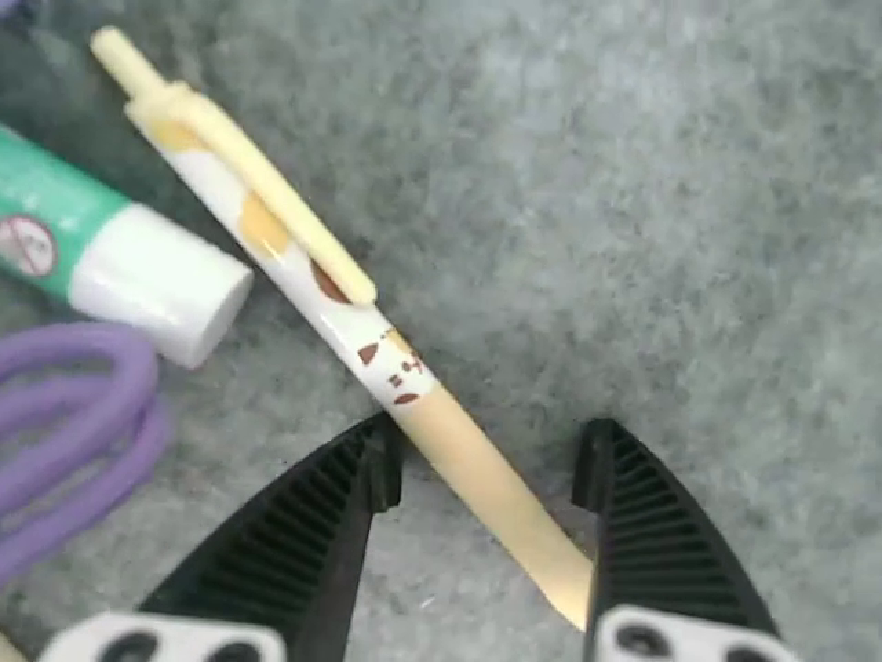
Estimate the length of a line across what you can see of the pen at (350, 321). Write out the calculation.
Real size ≈ 1.1 cm
Endpoints: (327, 342), (374, 301)
Apparent size = √((374 − 327)² + (342 − 301)²) = 62 px
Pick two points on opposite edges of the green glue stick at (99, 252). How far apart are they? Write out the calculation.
Real size ≈ 1.9 cm
Endpoints: (70, 305), (130, 200)
Apparent size = √((130 − 70)² + (305 − 200)²) = 121 px
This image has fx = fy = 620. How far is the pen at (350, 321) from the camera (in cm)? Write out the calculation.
Depth = focal length × real size / apparent size = 620 × 1.1 / 62 = 11.0 cm
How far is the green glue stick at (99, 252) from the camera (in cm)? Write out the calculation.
Depth = focal length × real size / apparent size = 620 × 1.9 / 121 = 9.7 cm
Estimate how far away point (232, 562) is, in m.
0.09
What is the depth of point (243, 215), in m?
0.10
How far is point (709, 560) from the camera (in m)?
0.09
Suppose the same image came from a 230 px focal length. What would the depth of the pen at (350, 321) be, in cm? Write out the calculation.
Depth = focal length × real size / apparent size = 230 × 1.1 / 62 = 4.1 cm
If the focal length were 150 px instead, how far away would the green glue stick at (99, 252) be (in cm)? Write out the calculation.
Depth = focal length × real size / apparent size = 150 × 1.9 / 121 = 2.4 cm
